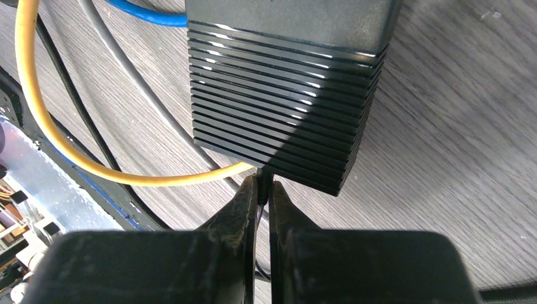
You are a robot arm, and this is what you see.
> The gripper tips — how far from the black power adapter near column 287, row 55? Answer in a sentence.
The gap from the gripper tips to the black power adapter near column 287, row 55 is around 0.080 m.
